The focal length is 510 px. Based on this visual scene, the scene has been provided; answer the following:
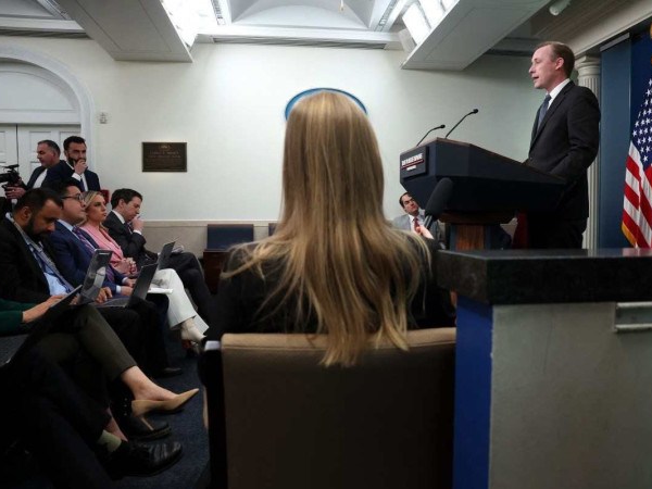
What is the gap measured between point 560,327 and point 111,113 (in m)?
5.24

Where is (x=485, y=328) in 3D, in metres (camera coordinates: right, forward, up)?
(0.20, 0.63, -0.11)

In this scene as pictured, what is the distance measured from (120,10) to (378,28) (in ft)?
7.84

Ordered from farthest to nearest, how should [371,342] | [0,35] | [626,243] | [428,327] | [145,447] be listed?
[0,35], [626,243], [145,447], [428,327], [371,342]

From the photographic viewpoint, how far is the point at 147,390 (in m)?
1.74

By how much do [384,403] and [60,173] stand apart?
429 centimetres

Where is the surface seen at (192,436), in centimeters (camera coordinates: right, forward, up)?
(-53, 206, -77)

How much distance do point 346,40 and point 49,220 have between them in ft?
12.1

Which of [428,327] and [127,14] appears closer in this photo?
[428,327]

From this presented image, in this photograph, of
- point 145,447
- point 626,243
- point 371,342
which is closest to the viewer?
point 371,342

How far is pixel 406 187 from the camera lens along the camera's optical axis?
146 cm

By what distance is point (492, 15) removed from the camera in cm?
389

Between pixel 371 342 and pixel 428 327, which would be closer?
pixel 371 342

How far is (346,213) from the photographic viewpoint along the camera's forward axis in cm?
86

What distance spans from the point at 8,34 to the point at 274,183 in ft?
9.44

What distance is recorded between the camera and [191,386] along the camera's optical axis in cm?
267

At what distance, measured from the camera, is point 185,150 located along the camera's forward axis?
5.18 metres

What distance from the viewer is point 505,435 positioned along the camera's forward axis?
634 millimetres

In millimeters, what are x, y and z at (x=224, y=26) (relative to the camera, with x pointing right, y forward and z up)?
(-981, 4950, 2109)

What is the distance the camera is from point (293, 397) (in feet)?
2.27

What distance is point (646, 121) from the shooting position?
3445 millimetres

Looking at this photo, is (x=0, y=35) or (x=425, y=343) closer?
(x=425, y=343)

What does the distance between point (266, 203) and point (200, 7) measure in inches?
76.2
